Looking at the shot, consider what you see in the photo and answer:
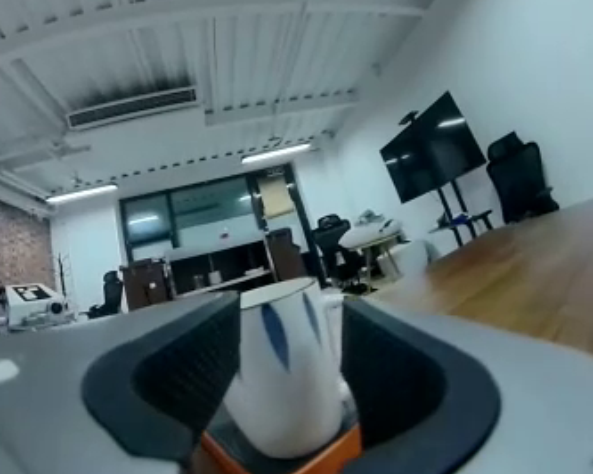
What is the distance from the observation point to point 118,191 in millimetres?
4266

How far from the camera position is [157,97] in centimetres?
229.5

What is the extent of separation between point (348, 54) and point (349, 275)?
2850 mm

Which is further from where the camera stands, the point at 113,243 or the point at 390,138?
the point at 113,243

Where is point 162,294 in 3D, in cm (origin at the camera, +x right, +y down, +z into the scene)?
(-86.8, 40.9, 170.6)

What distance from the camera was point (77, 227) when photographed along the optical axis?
161.01 inches

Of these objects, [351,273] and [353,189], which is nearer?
[351,273]

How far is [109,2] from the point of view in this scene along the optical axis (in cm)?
127.5

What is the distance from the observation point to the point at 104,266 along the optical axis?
4.195 meters

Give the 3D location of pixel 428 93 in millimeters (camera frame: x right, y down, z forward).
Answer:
(1508, -1534, 2534)

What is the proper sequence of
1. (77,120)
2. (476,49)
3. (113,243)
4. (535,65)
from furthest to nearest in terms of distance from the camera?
(113,243)
(77,120)
(476,49)
(535,65)

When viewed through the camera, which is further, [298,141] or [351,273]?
[298,141]

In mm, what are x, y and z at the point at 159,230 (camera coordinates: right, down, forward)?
(-2449, -32, 4567)

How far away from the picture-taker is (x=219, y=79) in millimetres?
2674

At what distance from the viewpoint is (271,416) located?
14.6 cm

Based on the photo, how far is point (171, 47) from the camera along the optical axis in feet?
6.474

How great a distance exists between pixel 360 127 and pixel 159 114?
3023 millimetres

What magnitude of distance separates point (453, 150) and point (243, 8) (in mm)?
2196

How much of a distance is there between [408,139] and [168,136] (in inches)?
124.23

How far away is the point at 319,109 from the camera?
12.106 ft

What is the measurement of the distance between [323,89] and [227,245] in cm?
273.1

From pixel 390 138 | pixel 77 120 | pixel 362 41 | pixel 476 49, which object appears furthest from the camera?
pixel 390 138

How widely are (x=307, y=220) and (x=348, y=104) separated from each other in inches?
82.54
